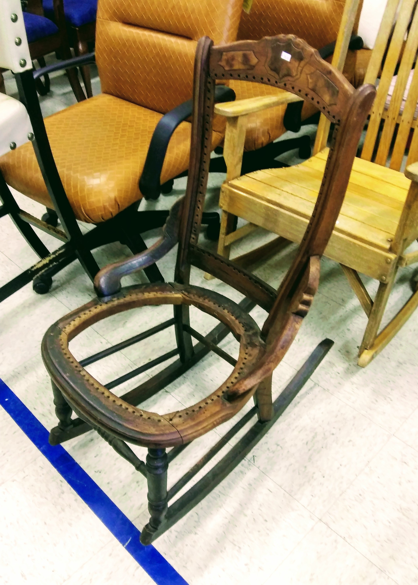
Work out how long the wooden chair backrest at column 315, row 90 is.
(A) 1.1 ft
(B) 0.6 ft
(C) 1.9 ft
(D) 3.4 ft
C
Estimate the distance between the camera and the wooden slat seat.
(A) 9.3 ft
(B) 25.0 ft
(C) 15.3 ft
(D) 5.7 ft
D
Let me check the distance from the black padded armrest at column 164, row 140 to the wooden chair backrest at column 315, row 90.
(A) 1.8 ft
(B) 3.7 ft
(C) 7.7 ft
A
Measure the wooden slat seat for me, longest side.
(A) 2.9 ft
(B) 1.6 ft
B
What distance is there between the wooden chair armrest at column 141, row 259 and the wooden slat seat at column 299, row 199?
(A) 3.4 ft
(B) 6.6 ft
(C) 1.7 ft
C
